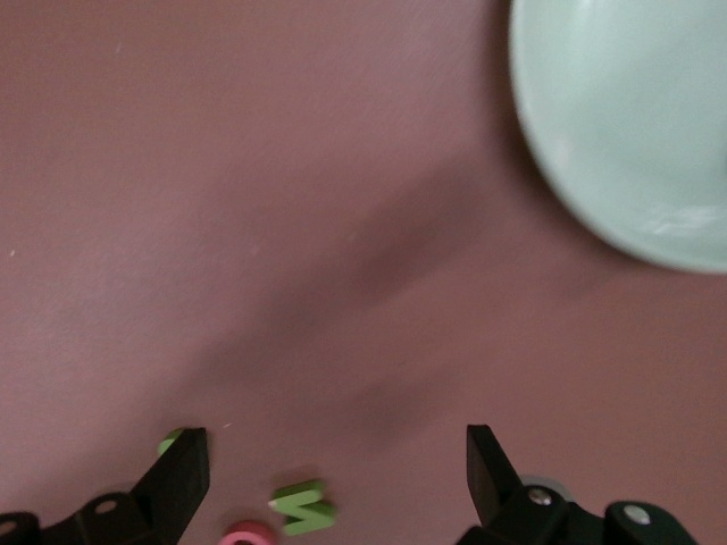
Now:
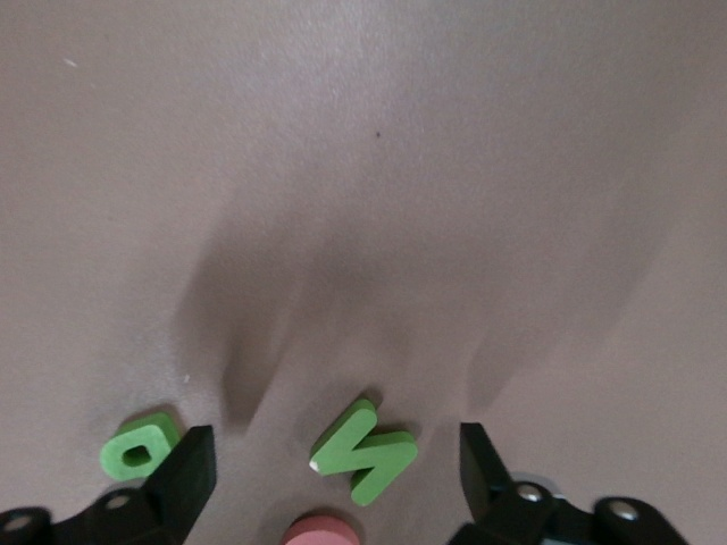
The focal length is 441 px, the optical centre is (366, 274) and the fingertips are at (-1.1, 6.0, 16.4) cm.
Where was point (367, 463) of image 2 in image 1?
[302, 516]
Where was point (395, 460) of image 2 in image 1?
[318, 522]
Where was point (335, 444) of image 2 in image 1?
[290, 499]
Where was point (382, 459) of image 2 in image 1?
[311, 518]
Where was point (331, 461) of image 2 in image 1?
[283, 506]
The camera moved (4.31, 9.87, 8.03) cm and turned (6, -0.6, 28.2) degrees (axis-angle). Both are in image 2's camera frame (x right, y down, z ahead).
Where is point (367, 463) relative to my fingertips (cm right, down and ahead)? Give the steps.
Same point in image 1: (302, 516)
Lens distortion: small
With the camera's turn undone = (302, 516) rotated by (-6, 0.6, -28.2) degrees = (444, 579)
Disparity in y = 579 − 463 = 116 px
Pixels from centre = 579 − 274 = 305 px
Depth = (focal length × move down − pixels from centre × move ahead) / disparity = (441 × 9.87 − 305 × 8.03) / 116 = (4352.67 − 2449.15) / 116 = 1903.52 / 116 = 16.4 cm
Right of the camera = (x − centre x) × depth / focal length = (367 − 366) × 16.4 / 441 = 0.0 cm
Down from the camera = (y − centre y) × depth / focal length = (463 − 274) × 16.4 / 441 = 7.0 cm
From the fingertips = (right, down, depth) − fingertips = (0.0, 7.0, 16.4) − (-1.1, 6.0, 16.4) = (1.1, 1.0, 0.0) cm
If I closed now, would that point be between the fingertips? maybe
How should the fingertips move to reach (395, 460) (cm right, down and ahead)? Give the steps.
Same point in image 1: (318, 522)
Lens distortion: small
With the camera's turn undone = (318, 522) rotated by (-6, 0.6, -28.2) degrees = (462, 577)
Disparity in y = 577 − 460 = 117 px
Pixels from centre = 577 − 274 = 303 px
Depth = (focal length × move down − pixels from centre × move ahead) / disparity = (441 × 9.87 − 303 × 8.03) / 117 = (4352.67 − 2433.09) / 117 = 1919.58 / 117 = 16.4 cm
Right of the camera = (x − centre x) × depth / focal length = (395 − 366) × 16.4 / 441 = 1.1 cm
Down from the camera = (y − centre y) × depth / focal length = (460 − 274) × 16.4 / 441 = 6.9 cm
From the fingertips = (right, down, depth) − fingertips = (1.1, 6.9, 16.4) − (-1.1, 6.0, 16.4) = (2.2, 0.9, 0.0) cm
If I closed now, would that point be between the fingertips? maybe
